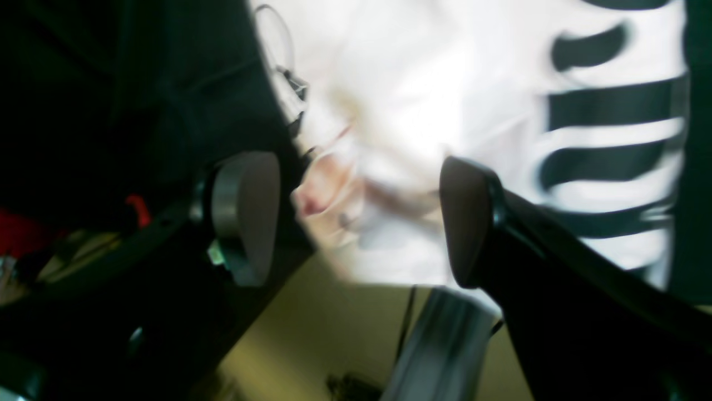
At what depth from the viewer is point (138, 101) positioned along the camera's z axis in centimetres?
35.9

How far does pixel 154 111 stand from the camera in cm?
35.3

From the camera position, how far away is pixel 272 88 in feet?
0.83

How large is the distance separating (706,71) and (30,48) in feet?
2.01

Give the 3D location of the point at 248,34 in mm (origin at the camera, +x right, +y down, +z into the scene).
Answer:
(-85, -132, 240)

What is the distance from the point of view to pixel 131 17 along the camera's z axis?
29.8cm

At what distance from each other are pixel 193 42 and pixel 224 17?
0.159ft

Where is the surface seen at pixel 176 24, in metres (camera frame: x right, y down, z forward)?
(-0.163, -0.158, 0.272)

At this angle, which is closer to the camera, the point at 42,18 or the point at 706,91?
the point at 706,91

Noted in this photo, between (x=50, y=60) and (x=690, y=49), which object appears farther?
(x=50, y=60)

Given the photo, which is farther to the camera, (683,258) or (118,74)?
(118,74)

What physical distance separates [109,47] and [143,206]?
10.09 inches

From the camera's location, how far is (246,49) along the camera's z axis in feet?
0.81

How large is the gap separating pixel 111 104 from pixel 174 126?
0.410ft

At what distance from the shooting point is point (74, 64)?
1.232ft

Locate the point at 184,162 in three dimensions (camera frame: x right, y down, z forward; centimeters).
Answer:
(-21.3, -4.7, 37.7)

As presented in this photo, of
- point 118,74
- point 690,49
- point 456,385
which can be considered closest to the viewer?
point 690,49

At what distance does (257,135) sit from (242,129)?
0.72 inches

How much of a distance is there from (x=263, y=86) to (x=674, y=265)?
304 mm

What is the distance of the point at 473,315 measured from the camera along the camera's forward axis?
299 mm

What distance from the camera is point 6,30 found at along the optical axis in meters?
0.35

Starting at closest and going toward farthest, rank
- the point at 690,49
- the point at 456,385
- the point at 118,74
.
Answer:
the point at 690,49 → the point at 456,385 → the point at 118,74

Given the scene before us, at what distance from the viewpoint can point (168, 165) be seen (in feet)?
1.31
